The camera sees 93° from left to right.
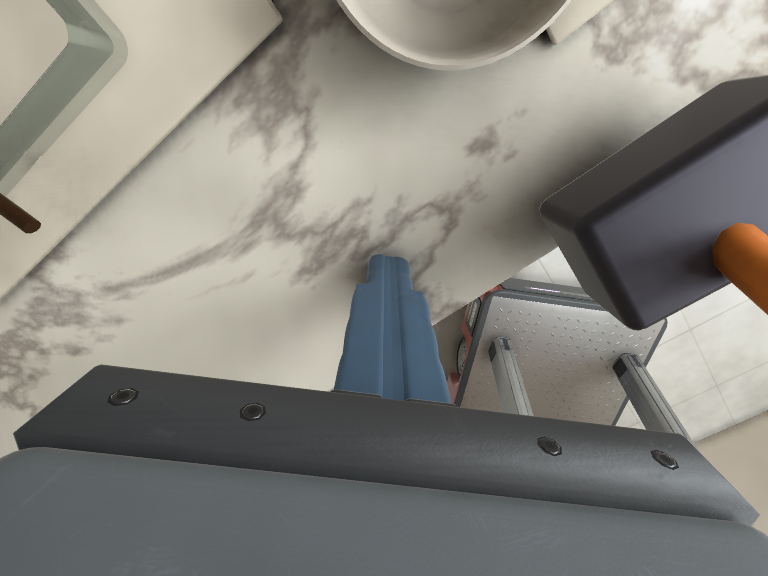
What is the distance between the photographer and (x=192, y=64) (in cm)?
16.4

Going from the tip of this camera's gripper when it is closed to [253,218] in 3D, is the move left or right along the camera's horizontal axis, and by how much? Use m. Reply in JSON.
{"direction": "left", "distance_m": 0.073}

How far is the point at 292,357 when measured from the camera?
23.7cm

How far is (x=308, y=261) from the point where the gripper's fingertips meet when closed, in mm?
46

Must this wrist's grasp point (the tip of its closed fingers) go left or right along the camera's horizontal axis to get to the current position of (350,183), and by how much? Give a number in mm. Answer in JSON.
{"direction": "left", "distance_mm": 19}

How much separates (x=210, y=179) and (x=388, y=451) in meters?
0.179

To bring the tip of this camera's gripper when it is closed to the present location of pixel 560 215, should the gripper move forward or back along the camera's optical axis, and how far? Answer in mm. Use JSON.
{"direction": "back", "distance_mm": 57}

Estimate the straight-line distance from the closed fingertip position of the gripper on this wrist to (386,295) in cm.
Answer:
5.5

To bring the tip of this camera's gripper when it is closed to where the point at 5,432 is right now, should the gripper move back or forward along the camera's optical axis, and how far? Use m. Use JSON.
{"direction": "forward", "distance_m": 0.056}

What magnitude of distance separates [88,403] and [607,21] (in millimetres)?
230

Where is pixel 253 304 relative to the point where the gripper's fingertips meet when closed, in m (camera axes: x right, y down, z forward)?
(-0.081, 0.017, 0.013)

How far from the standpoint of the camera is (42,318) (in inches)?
8.90

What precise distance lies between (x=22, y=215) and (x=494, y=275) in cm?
22.5

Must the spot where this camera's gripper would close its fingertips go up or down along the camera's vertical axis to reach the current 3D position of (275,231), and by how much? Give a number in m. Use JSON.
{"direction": "up", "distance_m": 0.024}

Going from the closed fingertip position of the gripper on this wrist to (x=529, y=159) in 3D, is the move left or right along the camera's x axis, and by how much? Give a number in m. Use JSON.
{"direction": "right", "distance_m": 0.073}

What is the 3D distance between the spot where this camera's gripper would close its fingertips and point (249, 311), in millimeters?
88

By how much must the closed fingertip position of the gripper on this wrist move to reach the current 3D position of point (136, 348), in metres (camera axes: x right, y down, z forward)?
(-0.161, 0.046, 0.026)

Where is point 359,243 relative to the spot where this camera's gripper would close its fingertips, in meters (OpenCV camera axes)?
(-0.015, -0.018, -0.002)

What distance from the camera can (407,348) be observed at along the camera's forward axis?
4.62 inches

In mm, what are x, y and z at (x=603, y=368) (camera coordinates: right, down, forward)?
(658, 241, 1094)
